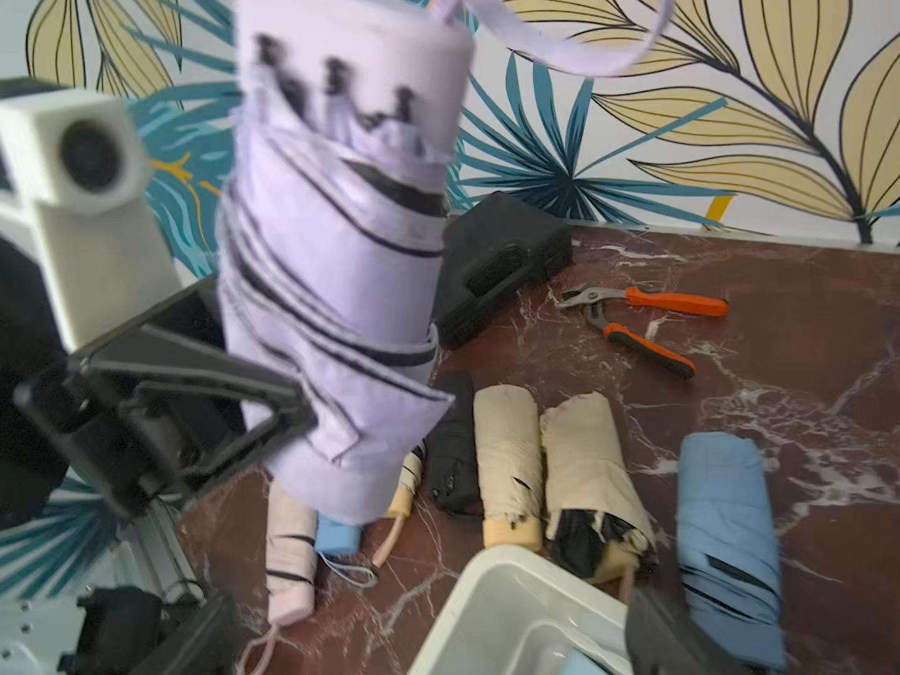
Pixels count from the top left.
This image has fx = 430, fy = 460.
how should the end effector move to reach the folded lilac umbrella at [336, 256], relative to itself
I need it in meters.
Answer: 0.024 m to the left, 0.065 m up, 0.040 m forward
